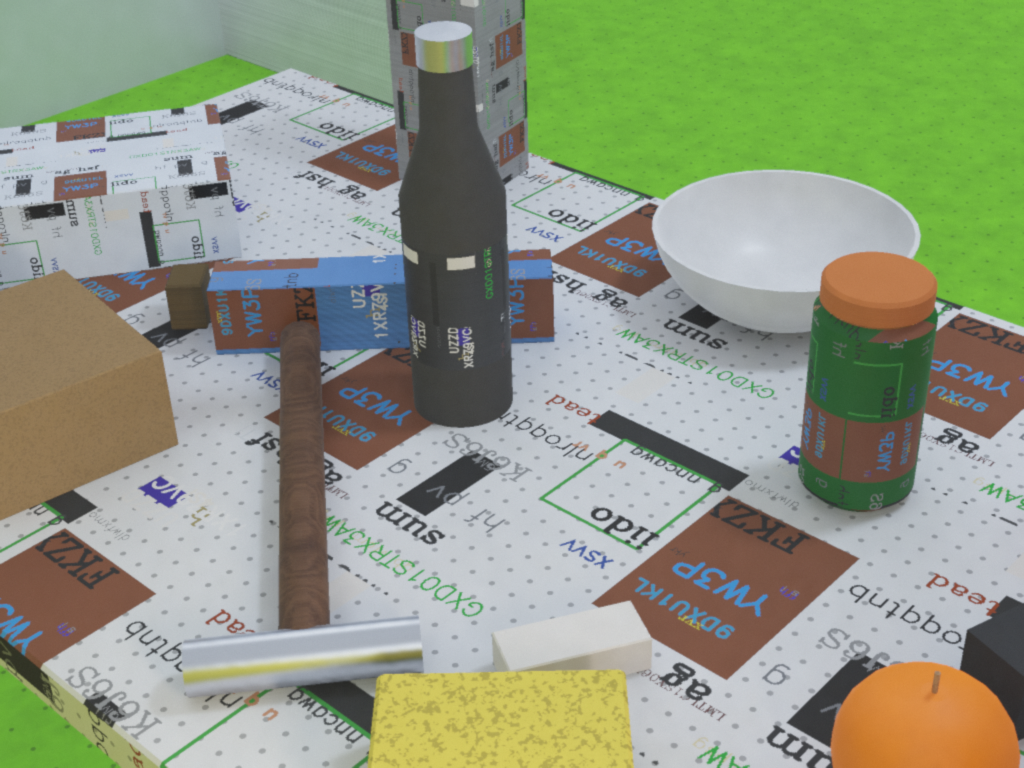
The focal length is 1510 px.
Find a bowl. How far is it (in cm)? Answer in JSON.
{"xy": [772, 241], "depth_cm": 103.8}
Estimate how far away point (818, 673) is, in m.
0.71
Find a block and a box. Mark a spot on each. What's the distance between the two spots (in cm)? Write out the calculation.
Block: at (188, 296), depth ≈ 97.5 cm
Box: at (577, 643), depth ≈ 70.1 cm
Offset across the image ≈ 29.8 cm
Depth offset = 97.5 - 70.1 = 27.4 cm
Distance = √(offset across the image² + depth offset²) = √(29.8² + 27.4²) = 40.5 cm
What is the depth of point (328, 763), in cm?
67.0
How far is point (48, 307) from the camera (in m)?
0.89
